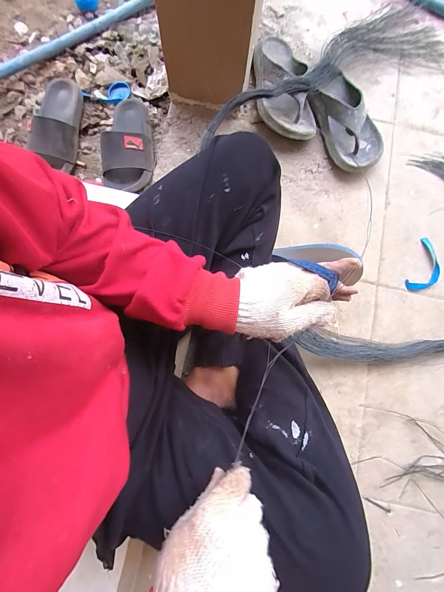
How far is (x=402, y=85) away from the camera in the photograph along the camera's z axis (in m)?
0.666

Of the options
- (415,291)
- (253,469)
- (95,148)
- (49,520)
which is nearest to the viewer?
(49,520)

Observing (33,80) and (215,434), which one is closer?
(215,434)

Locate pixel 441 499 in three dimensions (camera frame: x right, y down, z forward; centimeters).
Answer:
(38.1, 35.3, 47.3)

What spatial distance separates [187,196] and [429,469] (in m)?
0.629

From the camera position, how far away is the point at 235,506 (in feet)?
0.743

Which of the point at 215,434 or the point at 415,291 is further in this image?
the point at 415,291

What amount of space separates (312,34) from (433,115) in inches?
14.45

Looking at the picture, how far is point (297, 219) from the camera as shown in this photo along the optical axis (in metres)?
0.589

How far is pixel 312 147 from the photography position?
0.624 metres

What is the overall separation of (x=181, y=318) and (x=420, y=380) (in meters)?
0.511

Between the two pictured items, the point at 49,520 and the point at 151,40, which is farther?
the point at 151,40

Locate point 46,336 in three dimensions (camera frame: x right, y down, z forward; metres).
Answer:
(-0.112, 0.026, 0.174)

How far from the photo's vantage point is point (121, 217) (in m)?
0.288

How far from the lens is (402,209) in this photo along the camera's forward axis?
1.968 feet

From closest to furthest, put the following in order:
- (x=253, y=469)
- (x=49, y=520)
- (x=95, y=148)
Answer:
(x=49, y=520) → (x=253, y=469) → (x=95, y=148)

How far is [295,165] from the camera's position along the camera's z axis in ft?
2.012

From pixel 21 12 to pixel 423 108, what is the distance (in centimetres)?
106.1

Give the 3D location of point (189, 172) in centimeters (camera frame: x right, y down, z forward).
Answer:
(-4.7, -17.9, 39.4)

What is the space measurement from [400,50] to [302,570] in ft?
3.427

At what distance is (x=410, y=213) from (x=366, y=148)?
17.1 centimetres

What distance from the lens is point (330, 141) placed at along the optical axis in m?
0.618

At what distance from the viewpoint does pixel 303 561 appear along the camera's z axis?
28.5 cm
